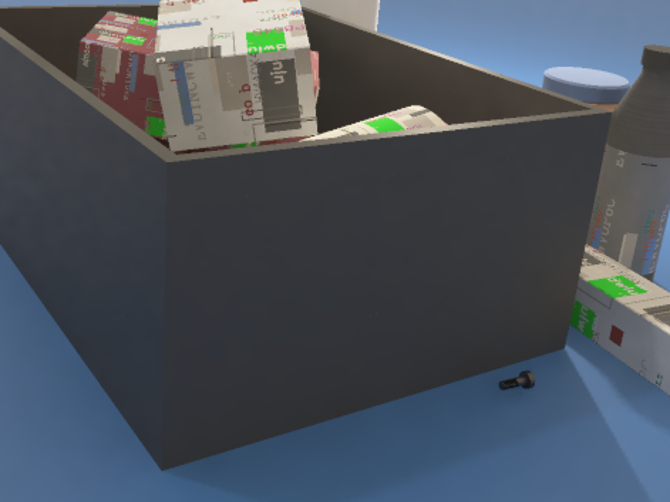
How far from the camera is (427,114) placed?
0.575 m

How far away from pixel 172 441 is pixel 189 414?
1.7cm

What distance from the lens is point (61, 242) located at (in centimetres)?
57.4

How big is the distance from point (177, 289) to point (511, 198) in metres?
0.218

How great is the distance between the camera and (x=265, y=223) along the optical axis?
1.500ft

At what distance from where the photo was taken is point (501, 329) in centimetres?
59.4

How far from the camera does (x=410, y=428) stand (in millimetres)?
536

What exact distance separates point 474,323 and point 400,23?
1.345 m

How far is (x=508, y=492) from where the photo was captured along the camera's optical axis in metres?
0.490

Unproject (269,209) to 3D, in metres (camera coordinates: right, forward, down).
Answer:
(-0.033, 0.455, -0.021)

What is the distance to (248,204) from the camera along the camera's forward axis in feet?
1.467

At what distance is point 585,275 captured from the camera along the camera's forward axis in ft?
2.165

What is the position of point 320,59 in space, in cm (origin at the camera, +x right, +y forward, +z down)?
(-1.3, 82.5, -17.4)

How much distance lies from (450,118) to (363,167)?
23.0 centimetres

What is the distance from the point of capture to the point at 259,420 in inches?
19.94

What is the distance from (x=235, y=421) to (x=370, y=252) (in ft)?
0.384

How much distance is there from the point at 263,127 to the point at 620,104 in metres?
0.293

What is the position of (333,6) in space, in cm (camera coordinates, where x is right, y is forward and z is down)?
(-0.1, 84.6, -22.8)
